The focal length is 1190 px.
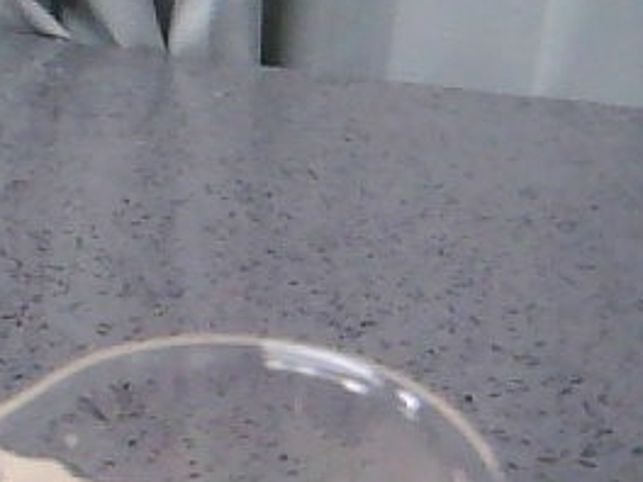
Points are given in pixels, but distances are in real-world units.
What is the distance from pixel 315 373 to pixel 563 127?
34.6 cm

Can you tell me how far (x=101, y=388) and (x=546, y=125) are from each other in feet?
1.171

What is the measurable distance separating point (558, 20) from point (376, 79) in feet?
0.243

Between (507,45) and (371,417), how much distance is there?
1.288ft

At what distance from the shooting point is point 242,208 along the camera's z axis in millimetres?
362

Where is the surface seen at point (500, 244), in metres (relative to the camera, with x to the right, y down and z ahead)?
(0.052, 0.001, 0.351)

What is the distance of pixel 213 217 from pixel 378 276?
0.191 ft

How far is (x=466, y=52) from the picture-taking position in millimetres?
507

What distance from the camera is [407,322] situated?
0.302 metres

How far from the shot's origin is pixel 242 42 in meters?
0.502

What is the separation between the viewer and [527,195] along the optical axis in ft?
1.271

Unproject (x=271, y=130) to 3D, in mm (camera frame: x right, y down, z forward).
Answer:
(-18, -40, 429)

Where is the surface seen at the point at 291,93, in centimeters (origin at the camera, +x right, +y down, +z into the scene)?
(-1.2, -5.7, 47.0)

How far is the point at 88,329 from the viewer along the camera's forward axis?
284 mm

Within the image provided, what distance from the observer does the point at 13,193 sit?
35.9 centimetres

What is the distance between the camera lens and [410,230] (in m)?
0.356

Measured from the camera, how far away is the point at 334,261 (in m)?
0.332
